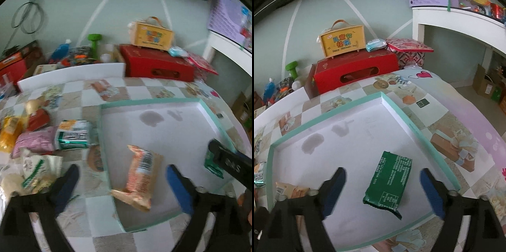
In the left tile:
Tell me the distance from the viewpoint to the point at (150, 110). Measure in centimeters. It's about 28.1 centimeters away.
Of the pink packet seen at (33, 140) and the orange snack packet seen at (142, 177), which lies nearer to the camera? Should be the orange snack packet.
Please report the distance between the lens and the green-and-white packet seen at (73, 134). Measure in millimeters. Close to 193 millimeters.
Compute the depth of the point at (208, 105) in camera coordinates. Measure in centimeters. Roughly 32.9 centimeters.
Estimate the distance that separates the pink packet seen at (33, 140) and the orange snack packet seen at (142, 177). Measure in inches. Looks like 7.5 inches.
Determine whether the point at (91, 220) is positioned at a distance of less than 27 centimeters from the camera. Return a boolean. True
